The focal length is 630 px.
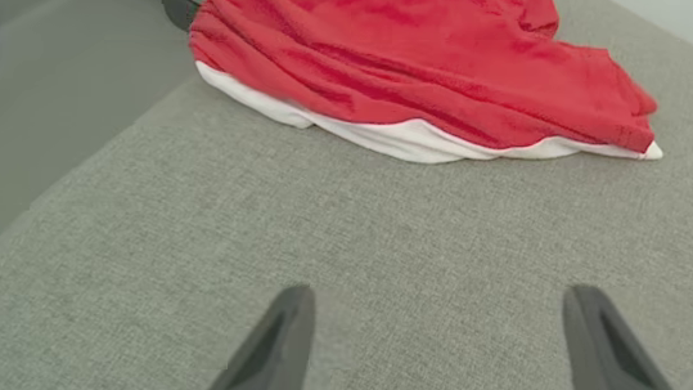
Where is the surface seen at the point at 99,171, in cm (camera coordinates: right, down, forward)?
(-11.0, -1.0, 30.0)

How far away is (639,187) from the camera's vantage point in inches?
12.53

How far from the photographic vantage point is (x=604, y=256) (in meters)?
0.285

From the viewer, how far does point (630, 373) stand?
0.259ft

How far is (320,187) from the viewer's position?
298 mm

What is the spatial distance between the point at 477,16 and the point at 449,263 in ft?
0.496

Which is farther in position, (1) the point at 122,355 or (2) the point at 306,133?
(2) the point at 306,133

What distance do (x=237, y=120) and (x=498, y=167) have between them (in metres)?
0.133

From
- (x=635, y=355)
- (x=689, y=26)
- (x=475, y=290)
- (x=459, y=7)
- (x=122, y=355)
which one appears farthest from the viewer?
(x=689, y=26)

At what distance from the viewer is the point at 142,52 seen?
0.823 metres

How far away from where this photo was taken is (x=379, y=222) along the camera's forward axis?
0.287m

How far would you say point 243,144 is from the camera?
1.030 ft

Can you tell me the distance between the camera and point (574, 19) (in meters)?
0.425

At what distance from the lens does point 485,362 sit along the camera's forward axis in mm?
248

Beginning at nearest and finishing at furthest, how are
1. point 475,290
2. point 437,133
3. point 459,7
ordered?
point 475,290, point 437,133, point 459,7

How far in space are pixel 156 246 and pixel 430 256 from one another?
0.116 meters

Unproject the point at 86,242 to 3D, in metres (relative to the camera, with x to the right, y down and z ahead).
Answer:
(-0.107, 0.020, 0.276)

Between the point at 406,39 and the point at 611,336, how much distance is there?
0.277 meters

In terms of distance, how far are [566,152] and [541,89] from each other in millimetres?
37

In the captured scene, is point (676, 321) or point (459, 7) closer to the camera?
point (676, 321)

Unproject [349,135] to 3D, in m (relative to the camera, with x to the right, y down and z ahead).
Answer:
(0.001, -0.029, 0.312)

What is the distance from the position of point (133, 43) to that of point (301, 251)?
0.643 meters
